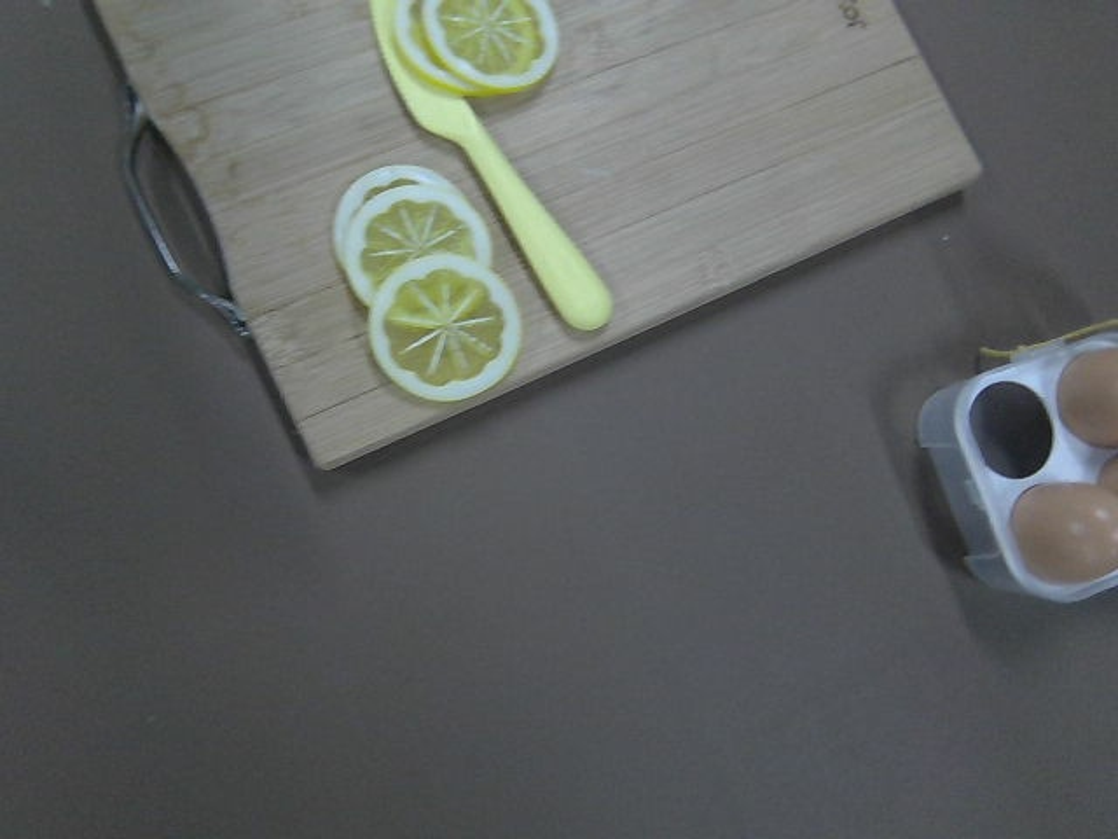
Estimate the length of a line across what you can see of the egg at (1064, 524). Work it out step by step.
Physical size: about 4.0 cm
Edges: (1064, 483), (1064, 582)
Size in pixels = 582 - 483 = 99 px
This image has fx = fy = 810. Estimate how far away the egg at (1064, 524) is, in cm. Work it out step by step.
Depth = focal length * physical size / size in pixels = 810 * 4.0 / 99 = 32.7 cm
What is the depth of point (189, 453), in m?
0.327
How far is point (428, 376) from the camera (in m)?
0.322
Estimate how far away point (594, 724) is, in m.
0.335
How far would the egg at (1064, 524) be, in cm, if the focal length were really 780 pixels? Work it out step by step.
Depth = focal length * physical size / size in pixels = 780 * 4.0 / 99 = 31.5 cm
